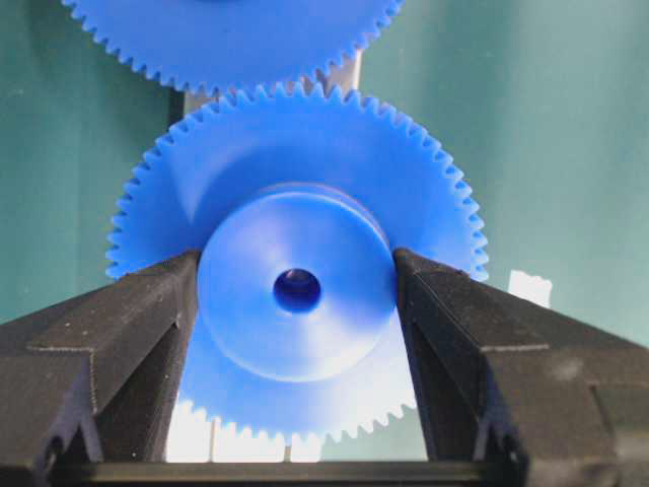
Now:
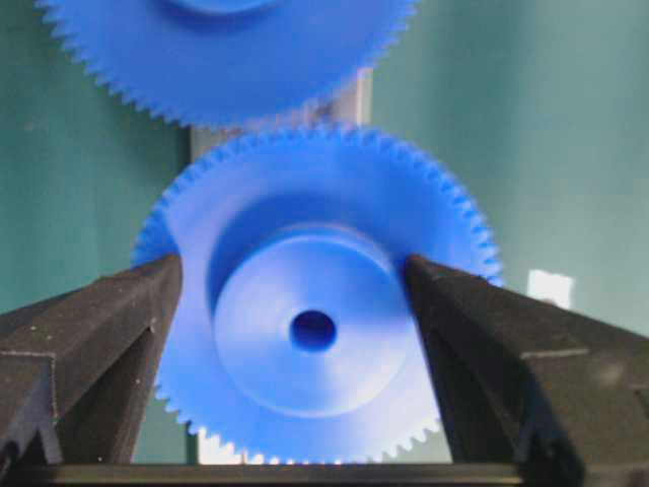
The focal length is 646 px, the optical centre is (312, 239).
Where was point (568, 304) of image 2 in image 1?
[546, 306]
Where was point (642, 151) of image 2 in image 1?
[625, 159]
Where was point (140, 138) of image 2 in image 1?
[129, 109]
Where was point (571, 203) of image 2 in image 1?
[554, 205]
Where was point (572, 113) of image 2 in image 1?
[560, 116]
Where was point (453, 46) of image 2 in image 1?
[448, 42]
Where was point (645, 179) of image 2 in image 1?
[627, 186]
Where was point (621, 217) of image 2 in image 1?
[602, 222]
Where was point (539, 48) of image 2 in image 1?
[532, 51]
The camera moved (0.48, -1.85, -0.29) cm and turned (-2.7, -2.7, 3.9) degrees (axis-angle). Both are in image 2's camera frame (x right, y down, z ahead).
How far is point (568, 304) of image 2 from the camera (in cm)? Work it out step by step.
In image 1: (546, 306)
Lens distortion: small
Corrected for the turn = (546, 306) rotated by (2.7, 2.7, -3.9) degrees = (583, 259)
Shift in y = 259 - 304 = -45 px
Pixels from centre = 259 - 239 = 20 px
Depth = (focal length * move down - pixels from centre * move ahead) / shift = (646 * (-1.85) - 20 * (-0.29)) / (-45) = (-1195.1 - (-5.8)) / (-45) = -1189.3 / (-45) = 26.4 cm
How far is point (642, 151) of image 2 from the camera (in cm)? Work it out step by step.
In image 1: (625, 159)
Lens distortion: small
Corrected for the turn = (625, 159) rotated by (2.7, 2.7, -3.9) degrees = (659, 103)
Shift in y = 103 - 151 = -48 px
Pixels from centre = 103 - 239 = -136 px
Depth = (focal length * move down - pixels from centre * move ahead) / shift = (646 * (-1.85) - (-136) * (-0.29)) / (-48) = (-1195.1 - 39.44) / (-48) = -1234.54 / (-48) = 25.7 cm
